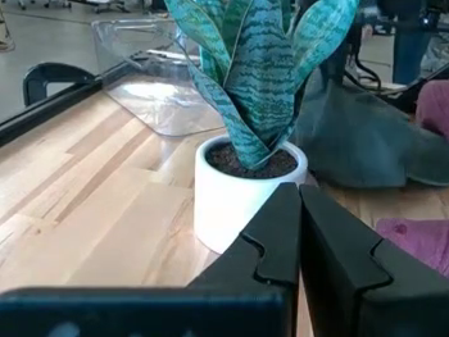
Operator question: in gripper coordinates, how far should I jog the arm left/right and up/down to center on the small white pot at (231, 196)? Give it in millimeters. left 40 millimetres, then down 109 millimetres
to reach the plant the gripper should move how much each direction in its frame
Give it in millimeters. left 15 millimetres, then up 4 millimetres, then forward 206 millimetres
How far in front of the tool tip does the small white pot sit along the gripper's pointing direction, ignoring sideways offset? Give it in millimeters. roughly 206 millimetres
